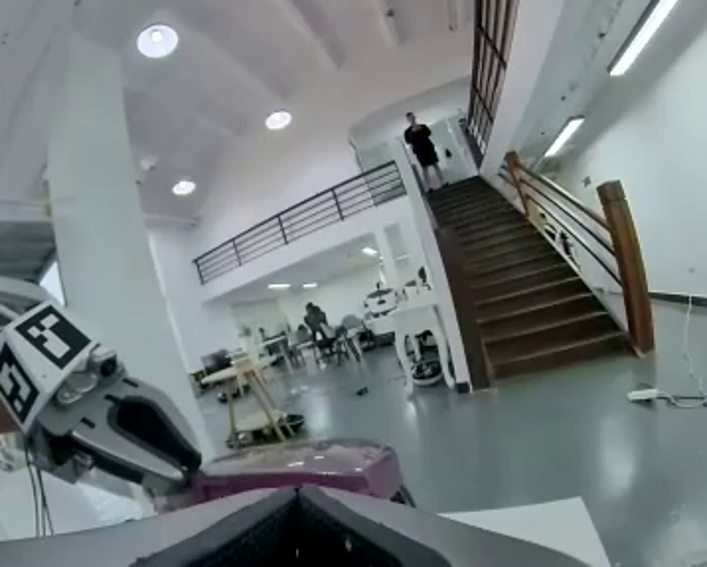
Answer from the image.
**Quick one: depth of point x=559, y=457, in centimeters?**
113.7 cm from the camera.

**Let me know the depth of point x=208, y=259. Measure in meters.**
7.548 m, roughly.

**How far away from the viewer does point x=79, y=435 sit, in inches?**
Around 5.8 in.

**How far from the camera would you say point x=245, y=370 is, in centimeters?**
198.6 cm from the camera.

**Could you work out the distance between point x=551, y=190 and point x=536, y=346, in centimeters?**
Just about 198.7 cm.

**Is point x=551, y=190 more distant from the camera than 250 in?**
Nope

